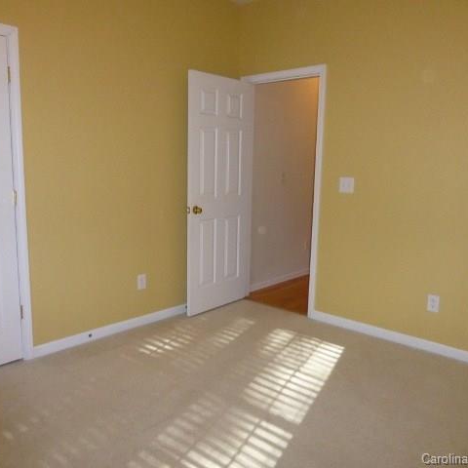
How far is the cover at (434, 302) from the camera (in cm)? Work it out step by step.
Endpoints: (433, 294), (433, 312)
Actual size ~ 12.9 cm
Apparent size = 312 - 294 = 18 px
Focal length ~ 430 px
Depth = focal length * actual size / apparent size = 430 * 12.9 / 18 = 308.2 cm
